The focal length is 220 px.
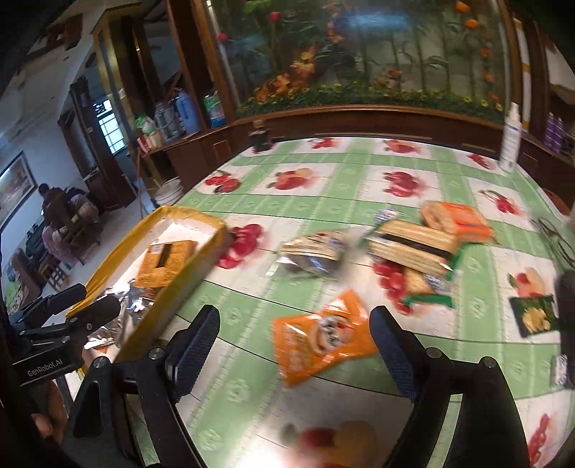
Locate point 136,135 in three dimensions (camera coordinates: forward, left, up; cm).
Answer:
(148.9, 146.9, 104.9)

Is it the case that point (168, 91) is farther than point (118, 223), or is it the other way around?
point (118, 223)

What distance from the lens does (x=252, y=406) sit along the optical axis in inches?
5.84

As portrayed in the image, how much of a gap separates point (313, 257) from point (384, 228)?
0.08 metres

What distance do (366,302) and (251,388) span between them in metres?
0.13

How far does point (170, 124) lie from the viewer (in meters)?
1.29

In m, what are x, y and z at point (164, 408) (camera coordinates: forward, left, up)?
(0.044, 0.038, -0.047)

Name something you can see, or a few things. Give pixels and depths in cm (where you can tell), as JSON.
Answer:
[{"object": "orange-yellow packet", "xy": [165, 261], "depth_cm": 26.0}, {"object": "white bottle", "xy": [511, 140]}, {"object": "dark jar", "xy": [261, 139], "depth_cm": 56.2}, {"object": "orange snack bag", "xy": [316, 337], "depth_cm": 17.1}, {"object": "dark clear packet", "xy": [316, 252]}, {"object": "orange biscuit pack", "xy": [456, 219], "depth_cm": 20.2}]

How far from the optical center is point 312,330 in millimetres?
175

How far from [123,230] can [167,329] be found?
286.5 cm

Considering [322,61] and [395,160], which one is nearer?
[395,160]

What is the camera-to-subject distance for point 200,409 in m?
0.15

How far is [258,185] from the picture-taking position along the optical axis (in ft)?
1.39

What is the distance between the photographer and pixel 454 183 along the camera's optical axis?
31.0 centimetres

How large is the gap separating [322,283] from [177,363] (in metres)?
0.18

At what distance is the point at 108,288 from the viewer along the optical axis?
0.924 feet

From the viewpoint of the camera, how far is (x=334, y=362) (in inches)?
6.10

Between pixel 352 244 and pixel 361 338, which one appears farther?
pixel 352 244
